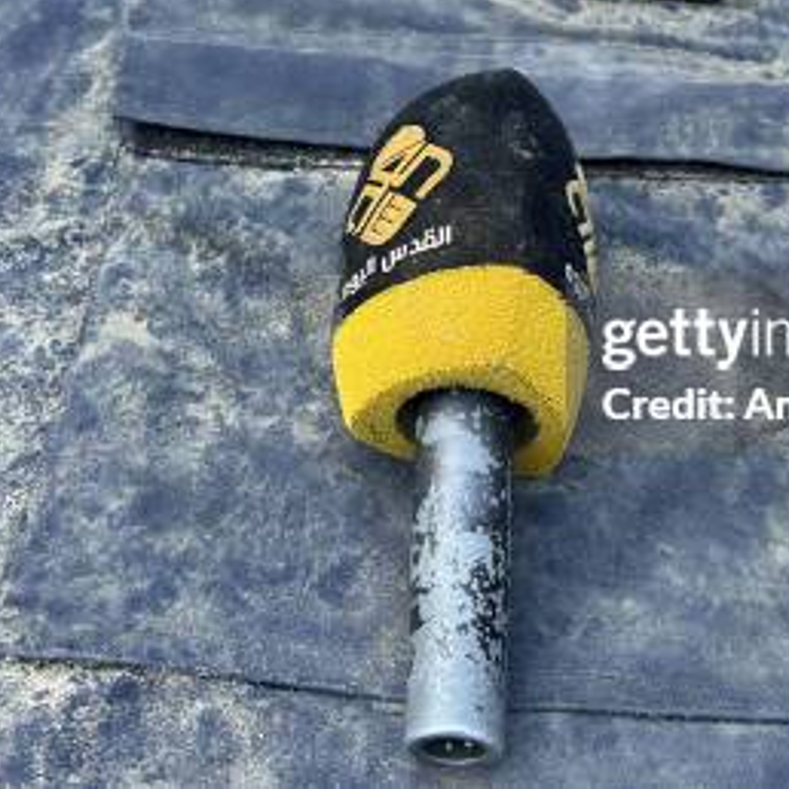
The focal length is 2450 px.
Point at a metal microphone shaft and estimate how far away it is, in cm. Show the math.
Location: (460, 576)
Edges: (454, 766), (466, 389)
Size in the image = sqrt((466 - 454)^2 + (766 - 389)^2) = 377 px
Real size: about 11.4 cm
Distance from the camera = focal length * real size / size in the image = 2450 * 11.4 / 377 = 74.1 cm
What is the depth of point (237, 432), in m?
0.82
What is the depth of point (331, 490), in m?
0.81
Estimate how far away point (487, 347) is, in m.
0.75
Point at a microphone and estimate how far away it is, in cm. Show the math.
Location: (463, 365)
Edges: (451, 763), (475, 77)
Size in the image = sqrt((475 - 451)^2 + (763 - 77)^2) = 686 px
Real size: about 21.3 cm
Distance from the camera = focal length * real size / size in the image = 2450 * 21.3 / 686 = 76.1 cm
